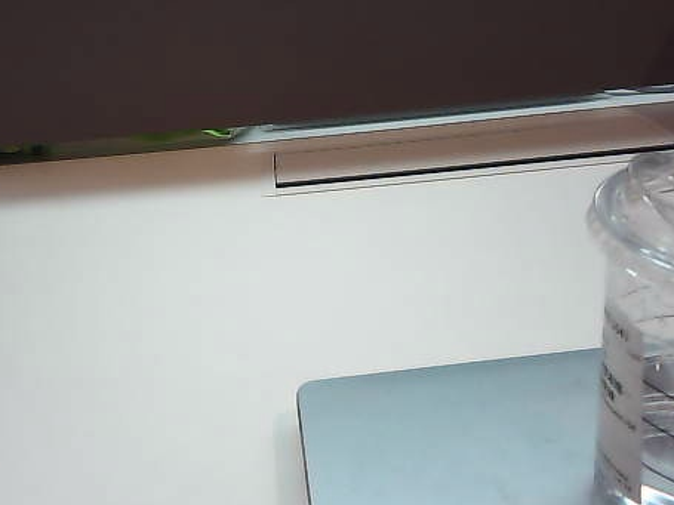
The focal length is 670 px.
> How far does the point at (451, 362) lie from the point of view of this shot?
Its depth is about 0.373 metres.
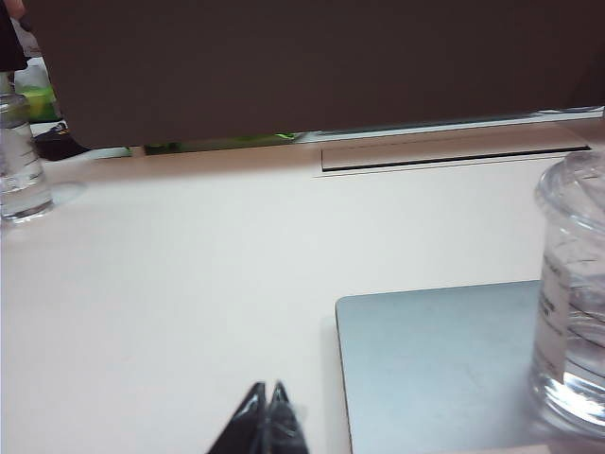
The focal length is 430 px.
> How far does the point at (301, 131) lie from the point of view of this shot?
Its depth is about 0.708 metres.
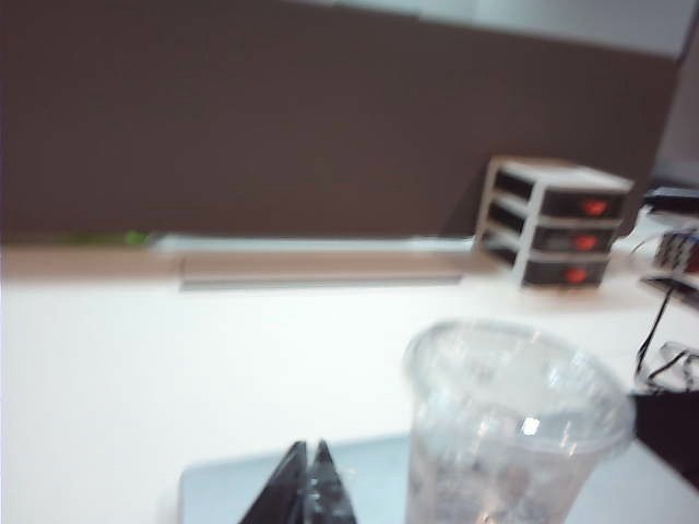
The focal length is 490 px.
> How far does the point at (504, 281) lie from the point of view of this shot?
Its depth is about 0.707 metres.
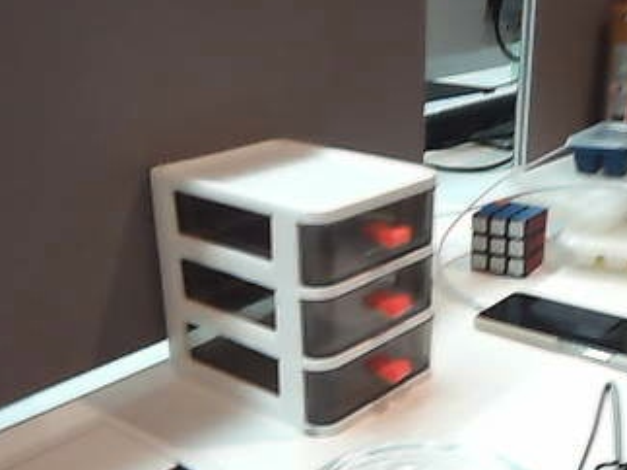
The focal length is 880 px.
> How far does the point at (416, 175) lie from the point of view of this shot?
Its depth is about 0.604 metres.
